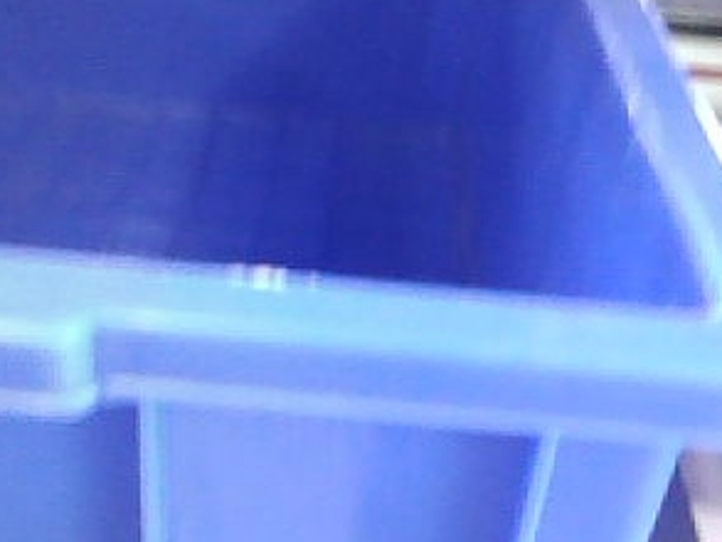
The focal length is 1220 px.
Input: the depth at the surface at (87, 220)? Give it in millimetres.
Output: It's about 549 millimetres away.
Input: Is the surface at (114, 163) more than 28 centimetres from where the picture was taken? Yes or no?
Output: Yes.
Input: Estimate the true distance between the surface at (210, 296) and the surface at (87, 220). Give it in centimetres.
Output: roughly 36.8 centimetres
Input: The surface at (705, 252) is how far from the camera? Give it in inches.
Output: Looks like 8.8 inches.
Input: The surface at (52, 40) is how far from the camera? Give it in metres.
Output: 0.647 metres.
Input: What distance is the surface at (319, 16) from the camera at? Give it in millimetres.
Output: Depth: 637 millimetres.
